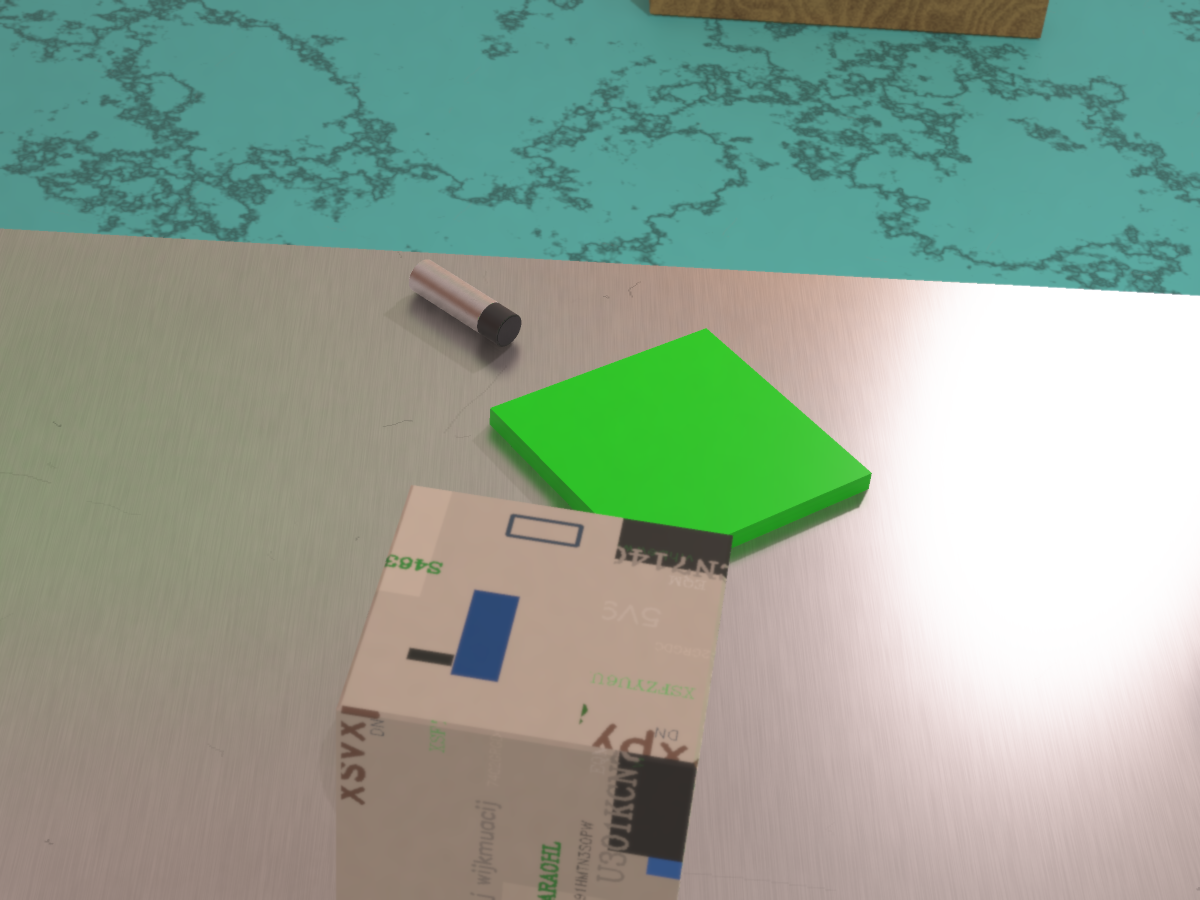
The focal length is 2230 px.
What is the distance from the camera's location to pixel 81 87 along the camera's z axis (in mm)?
2177

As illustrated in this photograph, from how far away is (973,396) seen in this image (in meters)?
0.88

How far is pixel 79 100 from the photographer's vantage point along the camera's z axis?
215.9 centimetres

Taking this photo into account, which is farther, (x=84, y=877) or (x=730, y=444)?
(x=730, y=444)

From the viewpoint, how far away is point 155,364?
33.54 inches

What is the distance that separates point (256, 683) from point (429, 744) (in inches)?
11.67

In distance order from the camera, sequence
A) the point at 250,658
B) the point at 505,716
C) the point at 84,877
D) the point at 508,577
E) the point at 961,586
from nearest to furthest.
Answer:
the point at 505,716
the point at 508,577
the point at 84,877
the point at 250,658
the point at 961,586

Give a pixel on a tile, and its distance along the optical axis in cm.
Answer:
(681, 443), 82.7 cm

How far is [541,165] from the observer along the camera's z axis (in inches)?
83.94

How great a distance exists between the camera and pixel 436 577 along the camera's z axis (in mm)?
471

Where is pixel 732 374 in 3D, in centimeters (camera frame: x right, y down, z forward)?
(5.1, -2.9, 86.1)

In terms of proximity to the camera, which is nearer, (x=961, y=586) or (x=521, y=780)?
(x=521, y=780)

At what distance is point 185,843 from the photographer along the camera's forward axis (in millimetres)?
675

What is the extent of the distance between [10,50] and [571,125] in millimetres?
565

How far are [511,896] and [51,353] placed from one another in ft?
1.47

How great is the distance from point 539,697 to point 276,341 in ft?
1.47

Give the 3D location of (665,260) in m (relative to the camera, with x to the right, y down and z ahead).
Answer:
(0.060, -0.172, 2.026)

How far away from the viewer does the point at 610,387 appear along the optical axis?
849 mm
